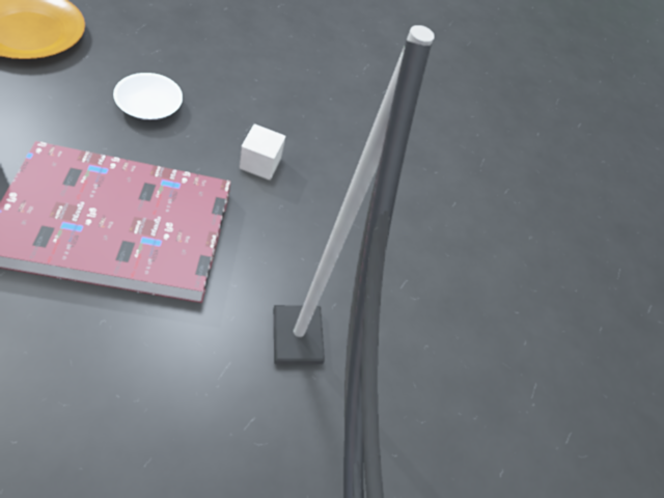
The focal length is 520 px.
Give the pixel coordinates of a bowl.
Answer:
(147, 95)

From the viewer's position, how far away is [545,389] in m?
0.63

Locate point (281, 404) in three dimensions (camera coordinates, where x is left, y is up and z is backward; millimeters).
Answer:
(54, -166, -552)

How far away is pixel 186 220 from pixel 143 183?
0.244ft

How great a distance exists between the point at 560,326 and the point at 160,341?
19.98 inches

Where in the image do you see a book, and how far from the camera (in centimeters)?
[112,222], 59.2 centimeters

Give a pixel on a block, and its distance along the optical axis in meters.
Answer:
(261, 151), 0.678 meters

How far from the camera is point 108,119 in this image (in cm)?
70.8

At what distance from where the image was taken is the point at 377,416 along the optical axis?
1.045ft

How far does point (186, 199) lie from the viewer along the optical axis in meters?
0.63

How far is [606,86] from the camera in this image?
103.2 centimetres

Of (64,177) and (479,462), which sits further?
(64,177)

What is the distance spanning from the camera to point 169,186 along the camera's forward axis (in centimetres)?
63.6

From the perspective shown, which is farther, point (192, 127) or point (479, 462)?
point (192, 127)

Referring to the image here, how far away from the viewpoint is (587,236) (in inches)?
31.16

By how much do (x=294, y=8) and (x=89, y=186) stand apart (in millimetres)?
537

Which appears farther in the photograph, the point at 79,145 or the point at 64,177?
the point at 79,145

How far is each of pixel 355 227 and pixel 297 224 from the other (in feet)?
0.26

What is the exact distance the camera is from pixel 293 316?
593 mm

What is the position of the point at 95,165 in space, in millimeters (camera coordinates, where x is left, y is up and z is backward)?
(287, 102, -629)
